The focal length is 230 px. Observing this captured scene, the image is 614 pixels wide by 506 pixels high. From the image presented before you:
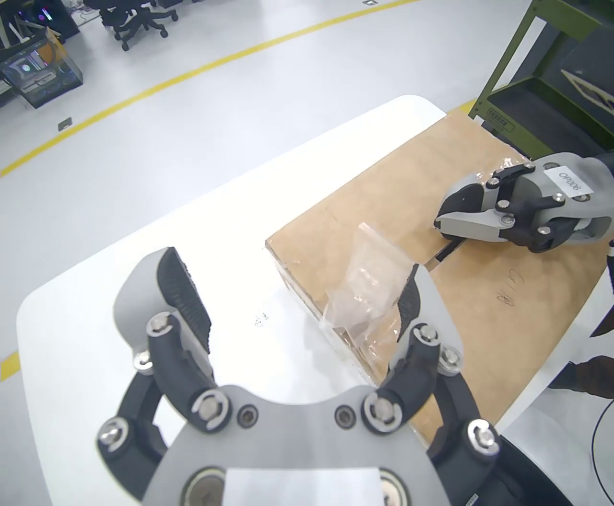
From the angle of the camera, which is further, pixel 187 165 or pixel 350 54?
pixel 350 54

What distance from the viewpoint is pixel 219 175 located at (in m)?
1.25

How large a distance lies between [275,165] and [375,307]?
38.5 cm

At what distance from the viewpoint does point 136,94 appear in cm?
160.9

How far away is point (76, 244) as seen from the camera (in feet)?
3.69

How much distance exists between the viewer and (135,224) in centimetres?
115.4

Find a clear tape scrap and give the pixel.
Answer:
(369, 281)

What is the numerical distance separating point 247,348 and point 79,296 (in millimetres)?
327

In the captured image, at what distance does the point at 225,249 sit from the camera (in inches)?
16.15

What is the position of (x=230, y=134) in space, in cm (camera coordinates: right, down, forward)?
(-41.0, -73.1, 137.4)

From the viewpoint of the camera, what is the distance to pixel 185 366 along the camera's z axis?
2.62 inches

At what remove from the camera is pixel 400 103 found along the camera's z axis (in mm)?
530

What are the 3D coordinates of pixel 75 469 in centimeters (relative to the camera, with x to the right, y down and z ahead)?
(-32.7, 31.4, 28.8)

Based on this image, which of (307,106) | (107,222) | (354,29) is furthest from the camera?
(354,29)

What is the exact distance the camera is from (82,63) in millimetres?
1907

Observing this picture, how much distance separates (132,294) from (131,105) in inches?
85.03

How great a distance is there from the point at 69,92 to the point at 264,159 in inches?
76.95

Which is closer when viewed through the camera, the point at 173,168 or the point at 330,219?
the point at 330,219
